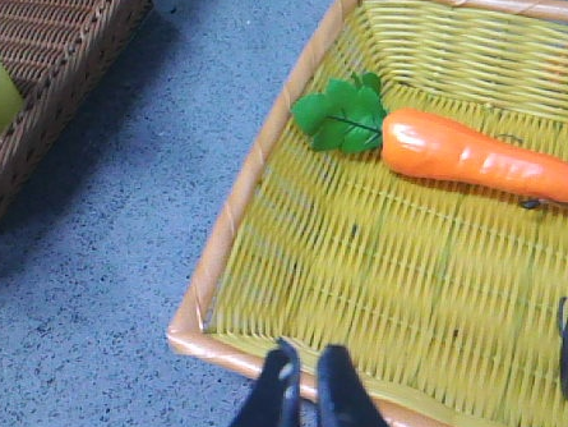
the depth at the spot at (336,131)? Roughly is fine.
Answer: About 39 cm
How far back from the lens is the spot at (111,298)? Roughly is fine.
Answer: About 38 cm
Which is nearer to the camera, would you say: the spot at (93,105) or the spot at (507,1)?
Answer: The spot at (507,1)
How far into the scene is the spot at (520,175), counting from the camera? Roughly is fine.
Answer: About 36 cm
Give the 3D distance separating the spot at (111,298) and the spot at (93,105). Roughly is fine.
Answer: About 17 cm
